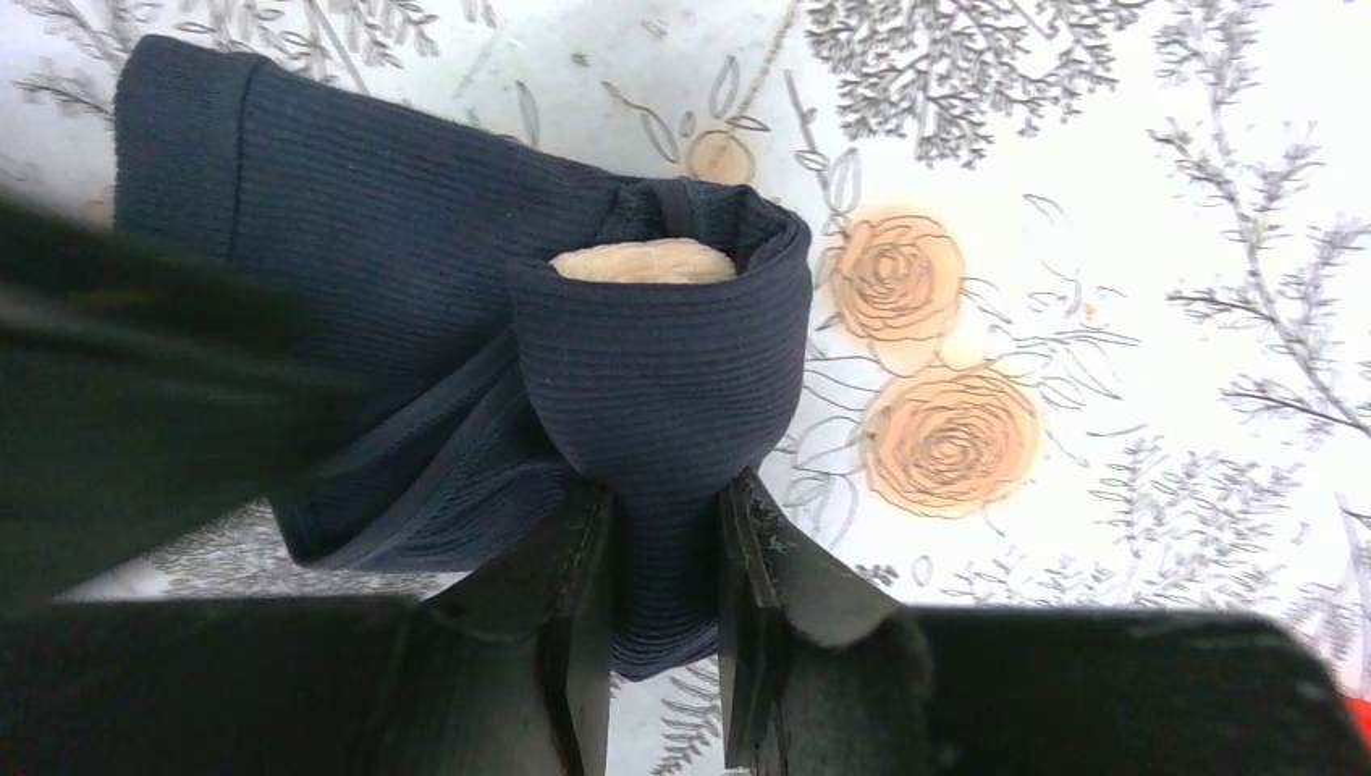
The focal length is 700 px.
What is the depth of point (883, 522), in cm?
16.7
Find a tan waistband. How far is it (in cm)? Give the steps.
Pixel: (644, 261)
Edges: (552, 261), (731, 261)
Span in the image = 731 - 552 = 179 px
True span ≈ 3.2 cm
Distance from the camera = focal length × true span / span in the image = 700 × 3.2 / 179 = 12.5 cm
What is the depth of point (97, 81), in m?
0.14
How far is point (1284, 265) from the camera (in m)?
0.13
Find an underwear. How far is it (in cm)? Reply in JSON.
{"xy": [647, 372], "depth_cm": 11.2}
